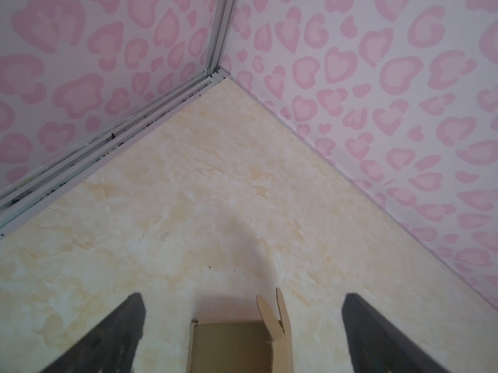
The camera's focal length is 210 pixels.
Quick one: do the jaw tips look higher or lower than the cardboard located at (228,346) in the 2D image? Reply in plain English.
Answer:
The jaw tips are higher in the 2D image.
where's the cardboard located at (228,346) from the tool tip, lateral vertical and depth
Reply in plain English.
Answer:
24 mm left, 282 mm down and 130 mm forward to reach the cardboard located at (228,346).
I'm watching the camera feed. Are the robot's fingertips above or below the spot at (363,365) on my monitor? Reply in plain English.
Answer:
The robot's fingertips appear above the spot at (363,365) in the photo.
